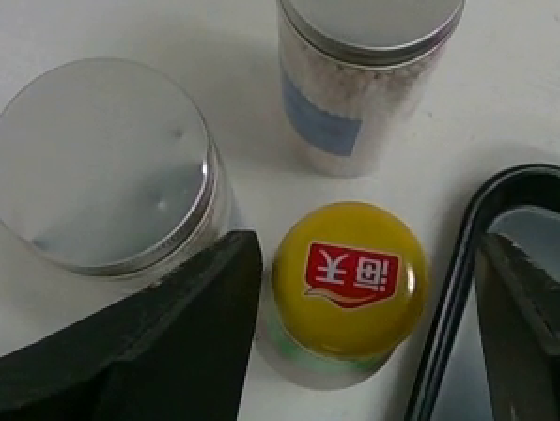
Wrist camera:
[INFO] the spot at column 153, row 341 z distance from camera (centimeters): 9
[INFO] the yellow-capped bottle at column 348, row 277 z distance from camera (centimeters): 15
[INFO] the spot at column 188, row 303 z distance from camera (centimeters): 11
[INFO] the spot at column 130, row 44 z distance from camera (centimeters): 37
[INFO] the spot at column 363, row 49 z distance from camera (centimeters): 21
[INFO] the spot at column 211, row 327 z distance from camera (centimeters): 12
